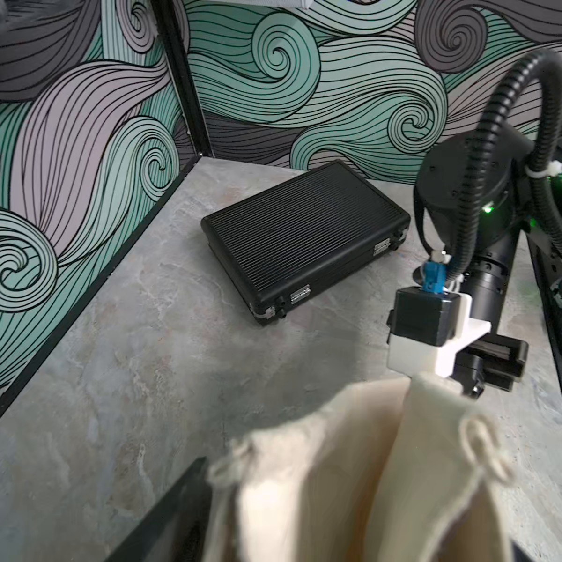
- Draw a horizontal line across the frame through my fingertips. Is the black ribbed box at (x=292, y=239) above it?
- Yes.
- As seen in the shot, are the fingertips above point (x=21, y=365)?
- No.
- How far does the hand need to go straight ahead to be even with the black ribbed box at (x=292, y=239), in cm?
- 41.4 centimetres.
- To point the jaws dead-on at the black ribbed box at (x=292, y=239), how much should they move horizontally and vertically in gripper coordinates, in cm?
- 3.9 centimetres left; 7.7 centimetres down.
